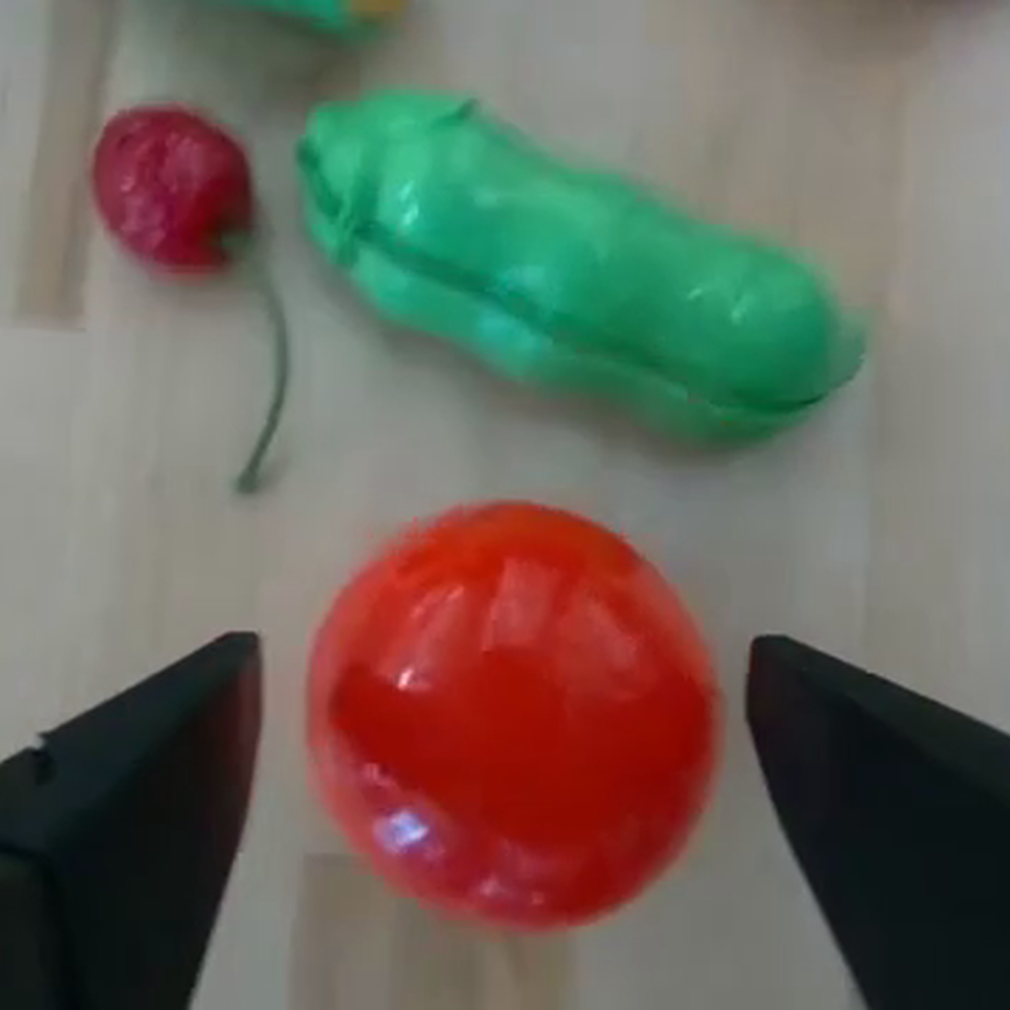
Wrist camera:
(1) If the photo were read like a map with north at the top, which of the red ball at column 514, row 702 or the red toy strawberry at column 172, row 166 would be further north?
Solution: the red toy strawberry
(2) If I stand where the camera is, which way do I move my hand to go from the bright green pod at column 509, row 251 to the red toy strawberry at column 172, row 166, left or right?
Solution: left
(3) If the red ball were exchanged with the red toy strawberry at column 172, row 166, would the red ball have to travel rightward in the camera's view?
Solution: no
